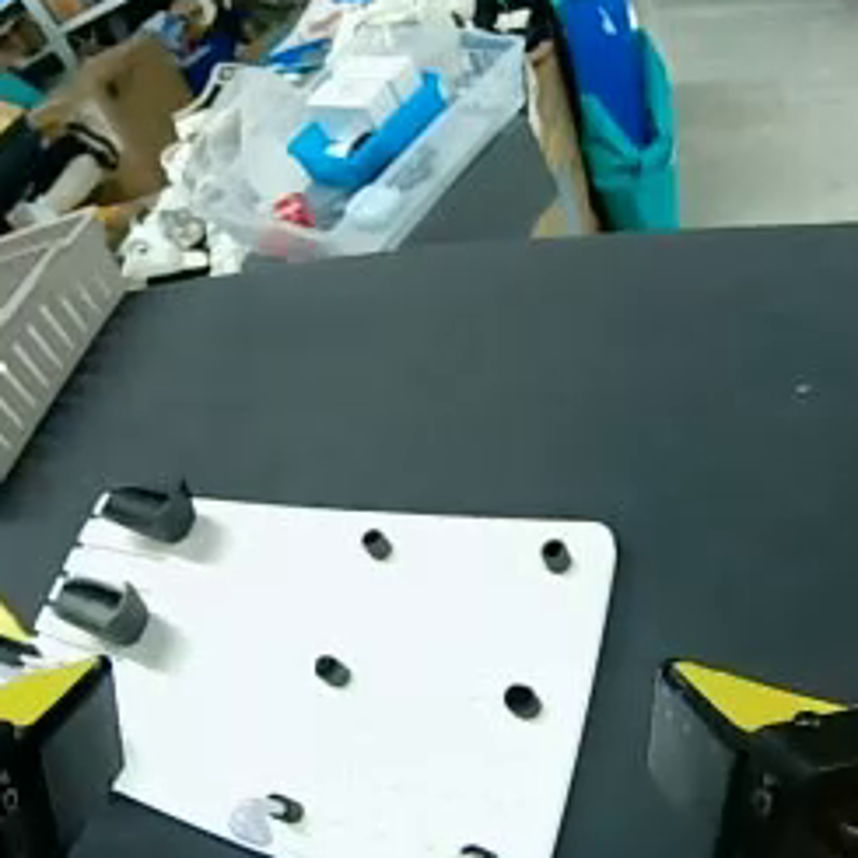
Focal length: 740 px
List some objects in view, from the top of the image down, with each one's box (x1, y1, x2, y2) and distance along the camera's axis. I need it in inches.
- clear plastic bin: [193, 32, 525, 259], 29.2 in
- cardboard box: [32, 35, 193, 207], 104.6 in
- cardboard box: [525, 42, 602, 235], 43.1 in

